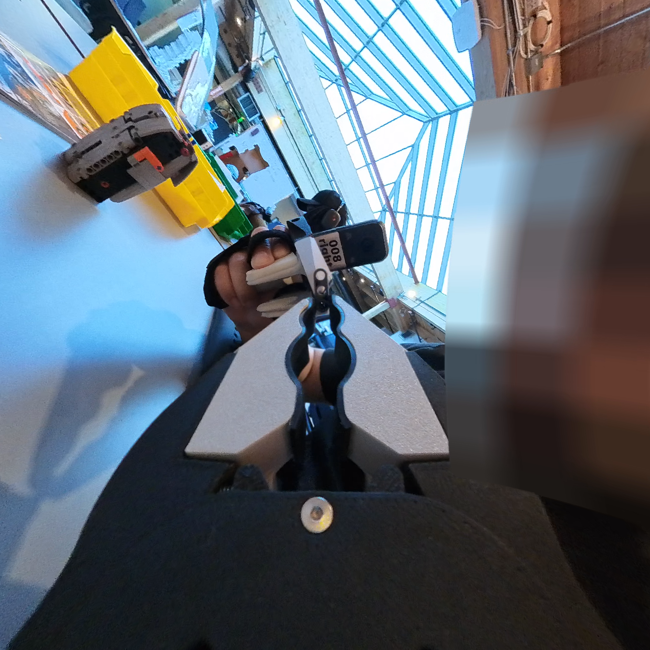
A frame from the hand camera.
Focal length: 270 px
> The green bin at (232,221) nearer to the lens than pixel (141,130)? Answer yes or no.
no
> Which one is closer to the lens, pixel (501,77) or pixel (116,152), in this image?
pixel (116,152)
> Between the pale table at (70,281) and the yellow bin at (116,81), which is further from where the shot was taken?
the yellow bin
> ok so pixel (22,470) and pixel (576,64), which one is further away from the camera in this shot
pixel (576,64)
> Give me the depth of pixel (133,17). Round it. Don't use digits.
three hundred fifty-five centimetres
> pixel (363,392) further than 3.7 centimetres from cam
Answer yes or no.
yes
